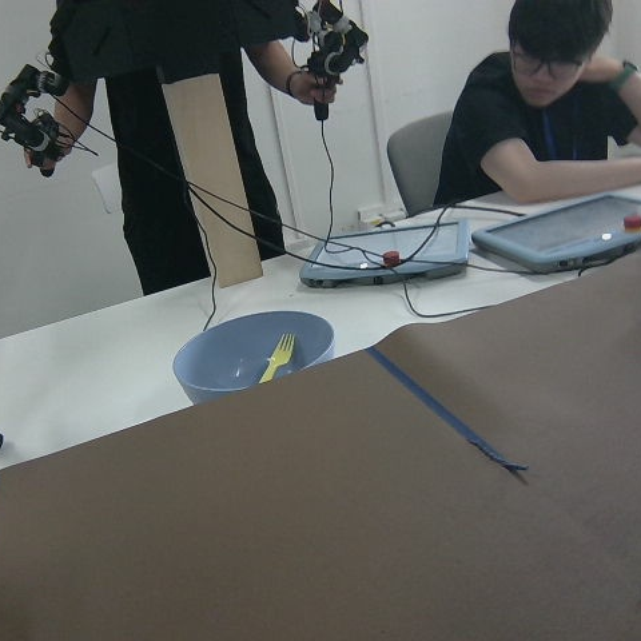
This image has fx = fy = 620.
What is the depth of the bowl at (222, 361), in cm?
74.6
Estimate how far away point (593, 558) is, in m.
0.37
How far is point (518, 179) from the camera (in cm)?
128.1
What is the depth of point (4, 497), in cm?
55.3
